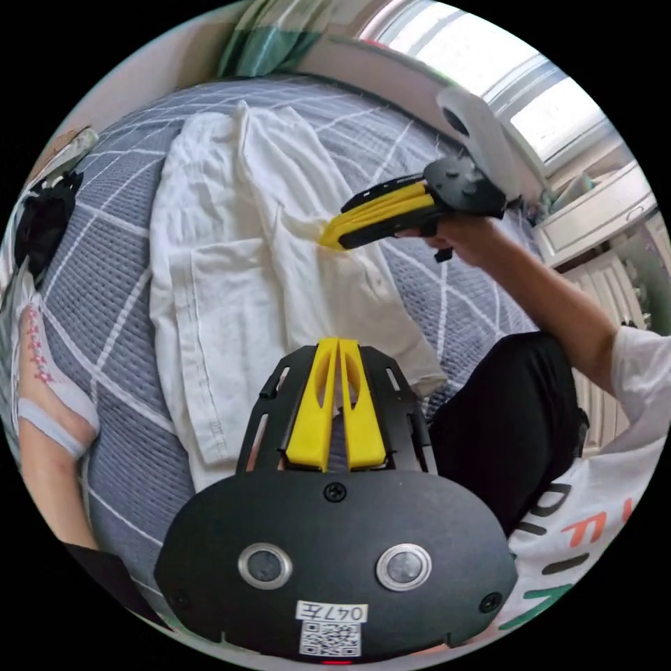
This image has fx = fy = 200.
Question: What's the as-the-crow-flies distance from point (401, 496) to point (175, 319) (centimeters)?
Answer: Approx. 22 cm

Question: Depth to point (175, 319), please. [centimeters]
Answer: Approx. 15 cm

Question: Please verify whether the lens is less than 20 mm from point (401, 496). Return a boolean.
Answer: False

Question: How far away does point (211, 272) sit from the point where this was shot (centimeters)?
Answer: Approx. 17 cm

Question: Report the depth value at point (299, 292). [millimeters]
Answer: Approx. 209 mm

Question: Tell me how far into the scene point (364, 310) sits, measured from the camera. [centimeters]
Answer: Approx. 23 cm

